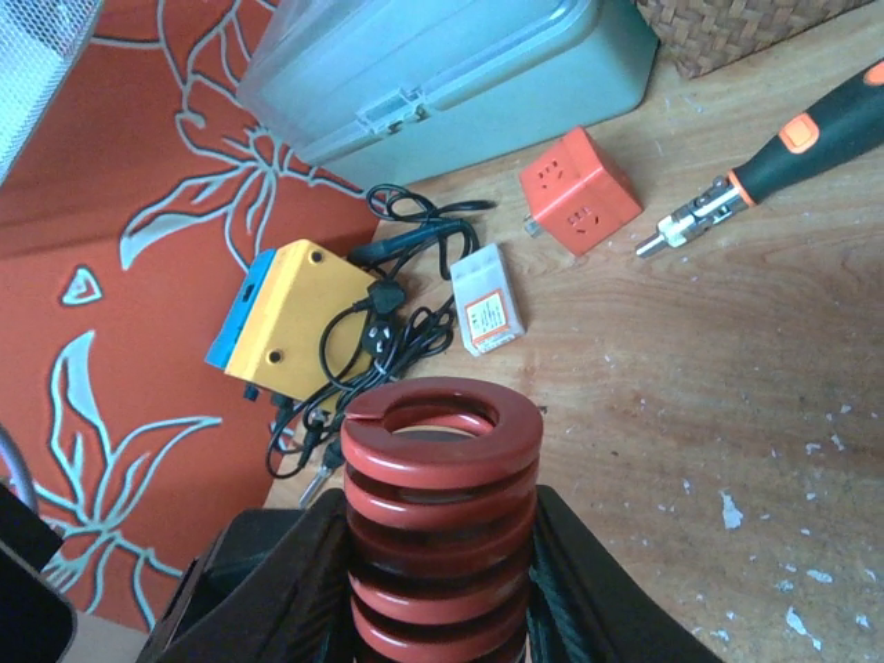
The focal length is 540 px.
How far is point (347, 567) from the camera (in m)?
0.08
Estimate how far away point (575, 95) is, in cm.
42.9
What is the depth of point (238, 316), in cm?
58.2
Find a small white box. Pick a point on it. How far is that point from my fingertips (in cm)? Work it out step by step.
Where the fingertips would meet: pixel (442, 514), depth ≈ 9.6 cm
Small white box: pixel (489, 321), depth ≈ 42.9 cm
Ahead = object depth − fingertip depth = 42.9 − 9.6 = 33.3 cm
Right of the fingertips ≈ 4.1 cm
Down from the fingertips ≈ -3.9 cm
Total distance = √(ahead² + right² + down²) = √(33.3² + 4.1² + (-3.9)²) = 33.8 cm
